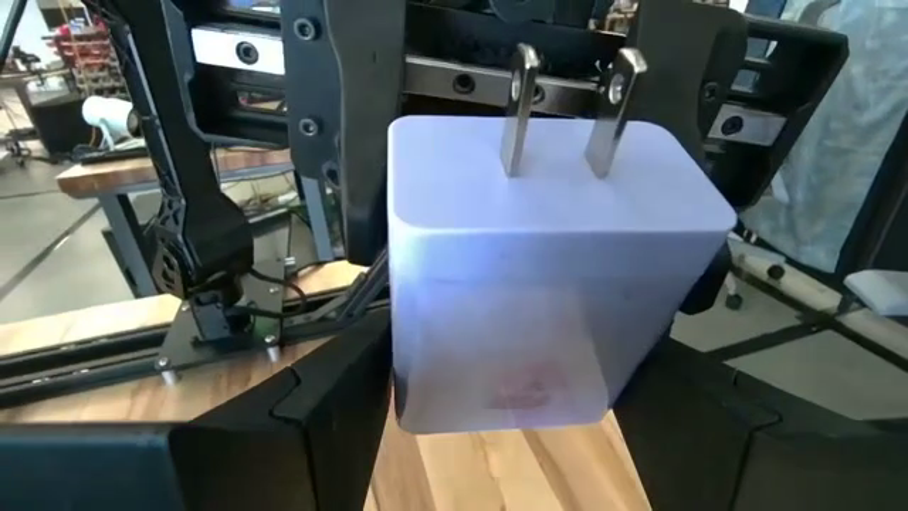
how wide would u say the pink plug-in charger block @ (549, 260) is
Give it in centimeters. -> That'd be about 4.5 cm.
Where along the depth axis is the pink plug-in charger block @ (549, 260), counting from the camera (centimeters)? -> It's about 6.2 cm away.
